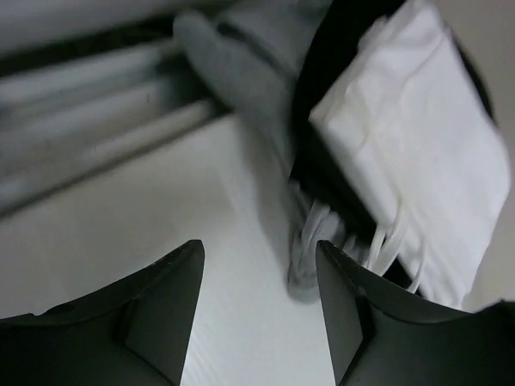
<question>Find the distance between the white garment at [407, 131] and the camera. Answer in a sentence.</question>
<answer>In this image, the depth of the white garment at [407, 131] is roughly 17.8 centimeters.</answer>
<question>What's the horizontal offset of the white garment at [407, 131] from the tool tip in this view? Answer in a sentence.</question>
<answer>The arm's lateral step to align the jaws with the white garment at [407, 131] is 7.9 centimeters right.</answer>
